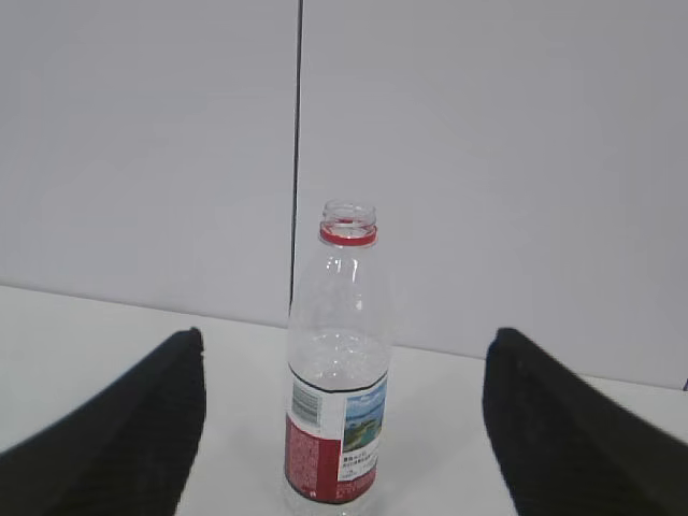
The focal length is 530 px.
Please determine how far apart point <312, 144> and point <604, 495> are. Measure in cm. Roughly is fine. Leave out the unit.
45
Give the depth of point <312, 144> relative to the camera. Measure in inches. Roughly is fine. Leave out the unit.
20
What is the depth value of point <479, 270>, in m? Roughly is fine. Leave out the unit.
0.52
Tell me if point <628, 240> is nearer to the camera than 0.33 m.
No.
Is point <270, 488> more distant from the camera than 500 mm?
No.
